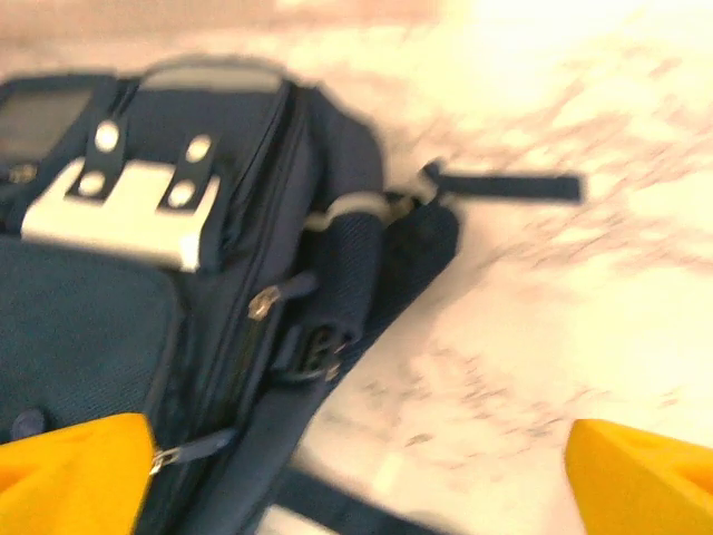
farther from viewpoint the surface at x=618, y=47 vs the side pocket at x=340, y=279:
surface at x=618, y=47
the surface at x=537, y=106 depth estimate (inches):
14.5
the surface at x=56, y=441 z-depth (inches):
3.0
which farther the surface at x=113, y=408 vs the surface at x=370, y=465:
surface at x=370, y=465
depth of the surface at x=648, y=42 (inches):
15.0
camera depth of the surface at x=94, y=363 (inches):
8.0
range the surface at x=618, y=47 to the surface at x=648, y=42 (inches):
1.0
